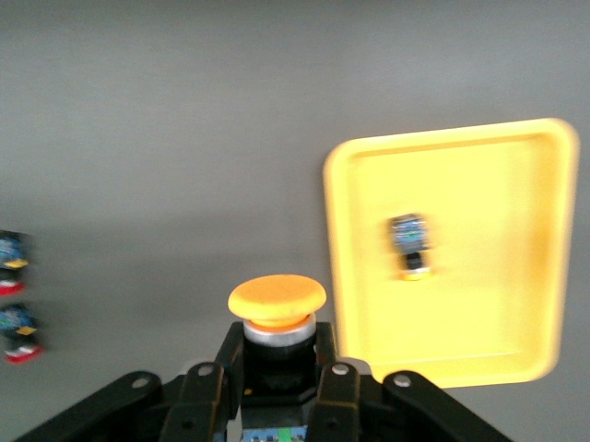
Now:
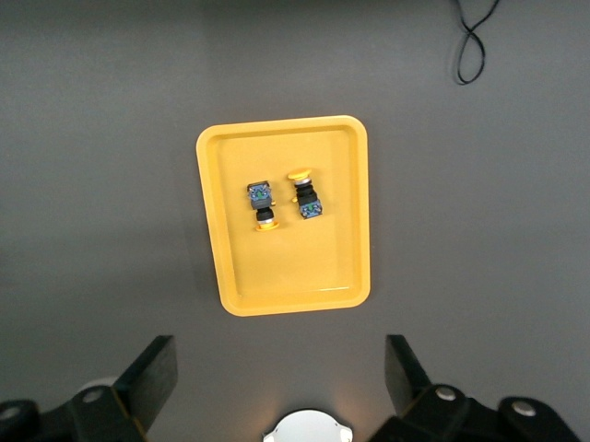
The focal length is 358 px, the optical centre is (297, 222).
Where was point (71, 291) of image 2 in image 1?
[148, 356]
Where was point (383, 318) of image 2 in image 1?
[561, 394]
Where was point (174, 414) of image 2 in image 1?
out of view
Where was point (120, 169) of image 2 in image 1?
[215, 202]
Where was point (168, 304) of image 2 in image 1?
hidden
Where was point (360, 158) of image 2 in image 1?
[563, 180]
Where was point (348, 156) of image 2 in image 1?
[535, 175]
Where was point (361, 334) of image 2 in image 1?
[528, 414]
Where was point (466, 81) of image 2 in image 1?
out of view
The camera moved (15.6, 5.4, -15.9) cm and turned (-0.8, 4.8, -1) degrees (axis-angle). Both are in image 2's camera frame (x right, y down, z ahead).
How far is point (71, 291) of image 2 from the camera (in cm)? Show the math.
Match in image 1: (148, 356)
Lens distortion: small
Without the rotation = (148, 356) rotated by (0.8, -4.8, 1) degrees = (110, 353)
Shift in y = 353 - 291 = 62 px
Pixels from centre = 353 - 222 = 131 px
Depth = (focal length * move down - pixels from centre * move ahead) / shift = (358 * 5.4 - 131 * (-15.9)) / 62 = (1933.2 - (-2082.9)) / 62 = 4016.1 / 62 = 64.8 cm
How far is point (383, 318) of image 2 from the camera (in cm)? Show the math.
Match in image 1: (561, 394)
Lens distortion: small
Without the rotation = (561, 394) rotated by (0.8, -4.8, 1) degrees = (513, 383)
Shift in x = 513 - 383 = 130 px
Pixels from centre = 513 - 297 = 216 px
Depth = (focal length * move right - pixels from centre * move ahead) / shift = (358 * 15.6 - 216 * (-15.9)) / 130 = (5584.8 - (-3434.4)) / 130 = 9019.2 / 130 = 69.4 cm
